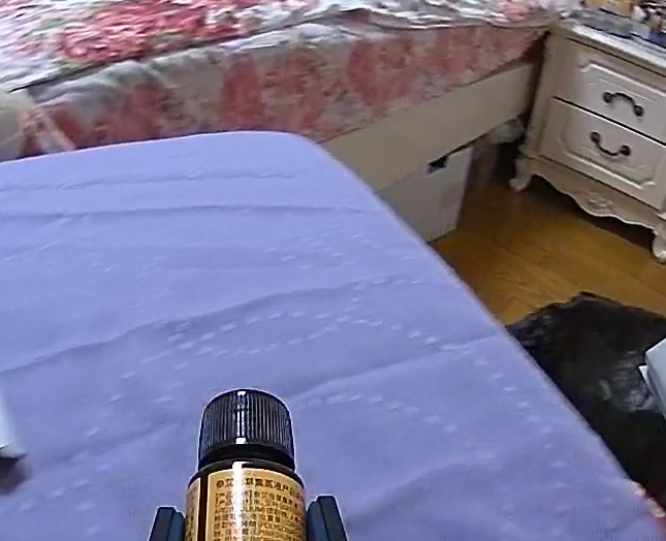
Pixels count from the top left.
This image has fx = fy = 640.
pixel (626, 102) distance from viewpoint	162 cm
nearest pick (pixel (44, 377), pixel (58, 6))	pixel (44, 377)
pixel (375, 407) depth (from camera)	23 cm
